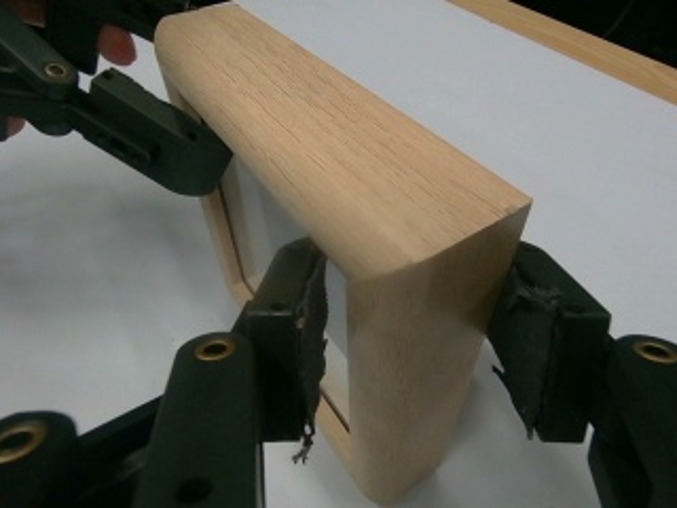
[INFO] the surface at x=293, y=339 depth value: 0.071 m
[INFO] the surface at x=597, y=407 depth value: 0.071 m
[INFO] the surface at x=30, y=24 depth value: 0.172 m
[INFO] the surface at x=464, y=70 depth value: 0.361 m
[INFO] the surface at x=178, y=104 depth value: 0.140 m
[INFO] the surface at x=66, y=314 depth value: 0.221 m
